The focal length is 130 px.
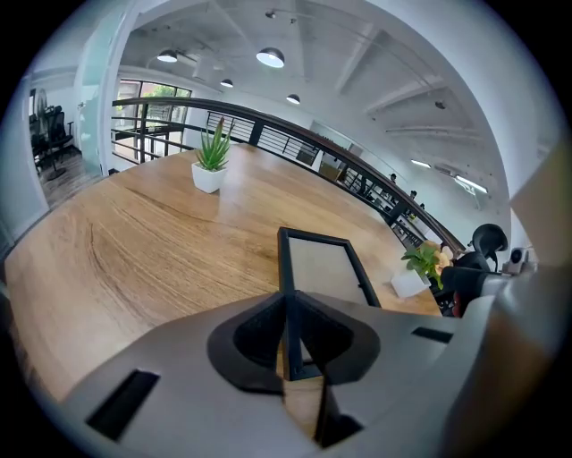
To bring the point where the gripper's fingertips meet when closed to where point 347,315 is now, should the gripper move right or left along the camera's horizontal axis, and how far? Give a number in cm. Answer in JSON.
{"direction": "right", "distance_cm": 2.7}

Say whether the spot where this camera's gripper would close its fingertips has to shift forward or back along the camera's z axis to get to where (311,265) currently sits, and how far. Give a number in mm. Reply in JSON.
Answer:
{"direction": "forward", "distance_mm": 29}

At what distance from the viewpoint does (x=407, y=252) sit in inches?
9.36

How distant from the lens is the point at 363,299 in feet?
0.415

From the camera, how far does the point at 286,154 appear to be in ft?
16.635

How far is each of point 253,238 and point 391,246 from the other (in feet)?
1.772

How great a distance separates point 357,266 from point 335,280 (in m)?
0.035

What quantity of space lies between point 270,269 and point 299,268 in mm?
53

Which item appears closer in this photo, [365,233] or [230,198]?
[230,198]

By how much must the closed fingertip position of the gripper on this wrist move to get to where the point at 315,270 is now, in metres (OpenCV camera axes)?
(0.022, -0.007, 0.026)

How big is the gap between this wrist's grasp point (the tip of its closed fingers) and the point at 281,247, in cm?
4.7

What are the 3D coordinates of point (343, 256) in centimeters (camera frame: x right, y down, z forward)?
(7.0, 3.6, 15.5)

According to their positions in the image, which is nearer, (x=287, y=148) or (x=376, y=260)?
(x=376, y=260)

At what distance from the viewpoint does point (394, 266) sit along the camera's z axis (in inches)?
13.29

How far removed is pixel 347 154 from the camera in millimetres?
780

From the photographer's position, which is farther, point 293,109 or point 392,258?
point 293,109

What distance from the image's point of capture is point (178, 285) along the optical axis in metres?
0.107

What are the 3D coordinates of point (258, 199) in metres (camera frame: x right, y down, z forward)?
(-0.061, -0.060, 0.290)

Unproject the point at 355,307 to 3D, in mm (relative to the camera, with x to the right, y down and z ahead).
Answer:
(44, 52, 73)

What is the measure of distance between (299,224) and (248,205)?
0.375 ft

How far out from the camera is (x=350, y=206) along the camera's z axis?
1.953ft

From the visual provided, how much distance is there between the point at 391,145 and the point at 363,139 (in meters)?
1.202

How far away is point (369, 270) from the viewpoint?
10.42 inches

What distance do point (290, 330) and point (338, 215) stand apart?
393 mm

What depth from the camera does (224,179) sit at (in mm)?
300

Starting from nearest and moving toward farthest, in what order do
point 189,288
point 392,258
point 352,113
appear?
point 189,288, point 392,258, point 352,113

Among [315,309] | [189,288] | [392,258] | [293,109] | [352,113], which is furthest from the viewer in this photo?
[293,109]
